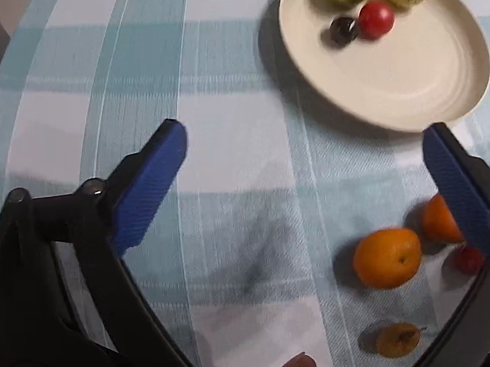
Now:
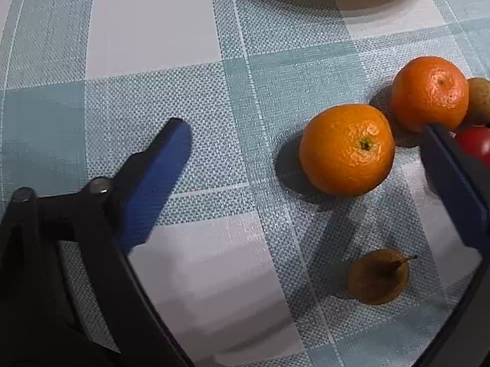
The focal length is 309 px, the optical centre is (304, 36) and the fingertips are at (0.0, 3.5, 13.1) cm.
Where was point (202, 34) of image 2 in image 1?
[278, 160]
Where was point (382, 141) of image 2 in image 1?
[413, 256]
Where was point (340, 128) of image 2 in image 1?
[383, 247]
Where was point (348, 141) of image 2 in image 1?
[389, 256]
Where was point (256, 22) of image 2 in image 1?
[323, 151]
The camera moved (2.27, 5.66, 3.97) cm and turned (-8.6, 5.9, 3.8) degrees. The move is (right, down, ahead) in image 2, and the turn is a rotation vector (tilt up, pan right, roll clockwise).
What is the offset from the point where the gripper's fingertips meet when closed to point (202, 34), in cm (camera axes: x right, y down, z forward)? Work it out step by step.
Same point in image 1: (278, 160)
Lens distortion: too large to triangulate
Depth by eye: about 16.0 cm
Right of the camera: about -5.5 cm
Down from the camera: about -0.1 cm
From the fingertips = (right, down, depth) - fingertips = (-5.5, -0.1, 16.0) - (0.0, 3.5, 13.1) = (-5.5, -3.6, 2.9) cm
Would the fingertips close on that exact spot? no
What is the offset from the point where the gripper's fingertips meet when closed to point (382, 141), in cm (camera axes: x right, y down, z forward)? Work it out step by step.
Same point in image 1: (413, 256)
Lens distortion: too large to triangulate
Depth by eye: about 11.5 cm
Right of the camera: about 3.1 cm
Down from the camera: about 4.2 cm
From the fingertips = (right, down, depth) - fingertips = (3.1, 4.2, 11.5) - (0.0, 3.5, 13.1) = (3.1, 0.7, -1.6) cm
Would the fingertips close on that exact spot? maybe
